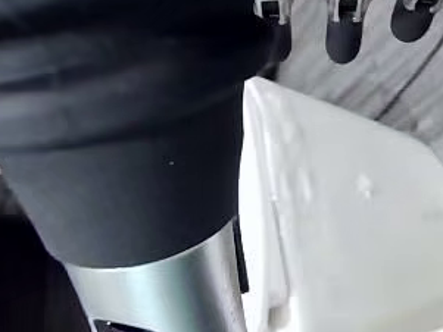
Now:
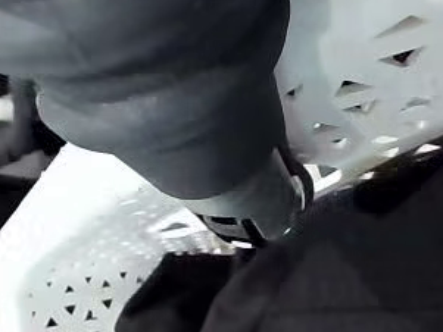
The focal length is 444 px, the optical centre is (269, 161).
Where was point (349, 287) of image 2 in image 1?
out of view
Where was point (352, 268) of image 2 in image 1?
out of view
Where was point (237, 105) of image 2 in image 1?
moved
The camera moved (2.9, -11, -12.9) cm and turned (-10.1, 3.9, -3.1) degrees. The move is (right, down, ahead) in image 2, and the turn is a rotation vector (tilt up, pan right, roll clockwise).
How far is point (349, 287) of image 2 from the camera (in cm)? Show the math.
Match in image 1: out of view, so can't triangulate
Depth ≈ 10.9 cm
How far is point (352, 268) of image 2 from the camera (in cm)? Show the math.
Match in image 1: out of view, so can't triangulate
Depth ≈ 11.0 cm
